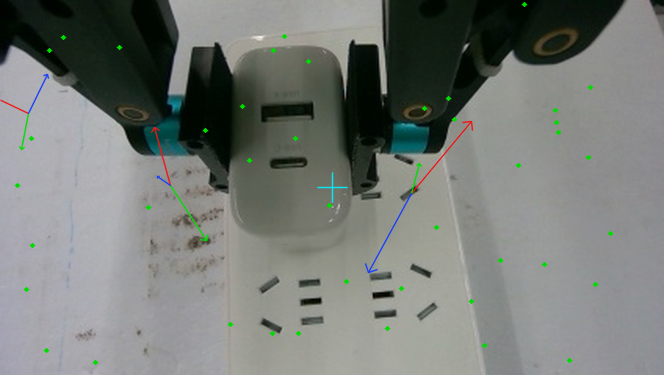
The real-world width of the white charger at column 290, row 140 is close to 2.8 centimeters.
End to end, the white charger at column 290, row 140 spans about 4.9 centimeters.
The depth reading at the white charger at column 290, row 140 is 8.4 centimeters.
